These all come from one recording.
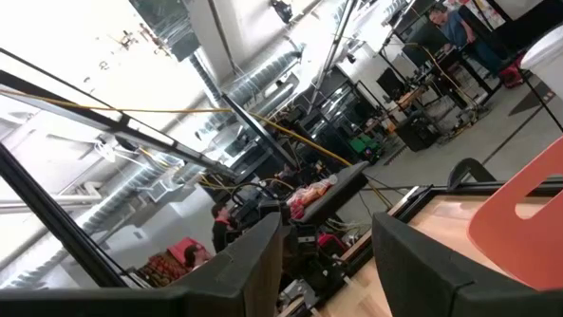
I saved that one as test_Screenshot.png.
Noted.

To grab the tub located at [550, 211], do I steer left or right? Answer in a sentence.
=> The side of the gripper that the tub located at [550, 211] is on is the right.
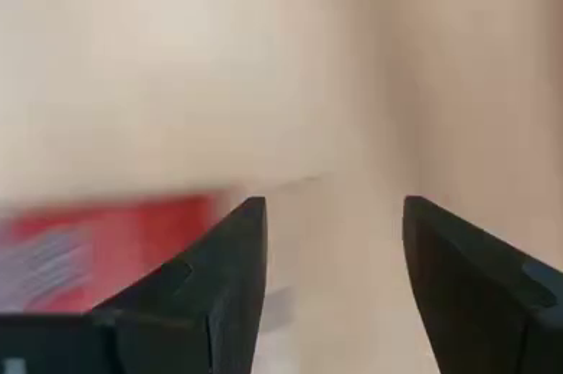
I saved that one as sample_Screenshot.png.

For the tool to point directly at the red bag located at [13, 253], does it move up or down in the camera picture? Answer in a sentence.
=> In the camera picture, the jaws need to travel toward the red bag located at [13, 253] by going down.
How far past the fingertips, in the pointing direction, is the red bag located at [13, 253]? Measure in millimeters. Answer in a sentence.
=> The forward distance from the fingertips along the tool axis to the red bag located at [13, 253] is 53 millimeters.
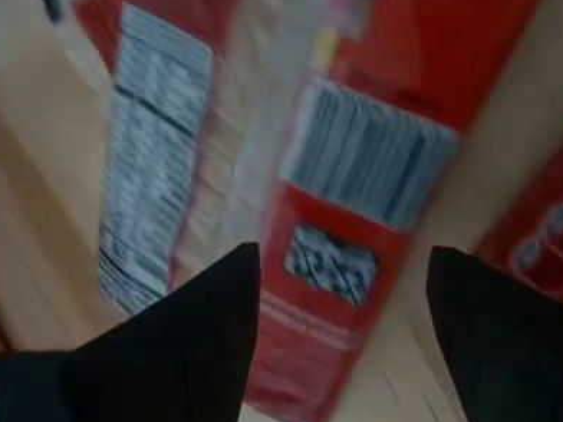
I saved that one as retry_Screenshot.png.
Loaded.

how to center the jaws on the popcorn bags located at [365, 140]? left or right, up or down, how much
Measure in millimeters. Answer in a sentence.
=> Getting the TCP in line with the popcorn bags located at [365, 140] takes 3 millimeters to the right and 28 millimeters up.
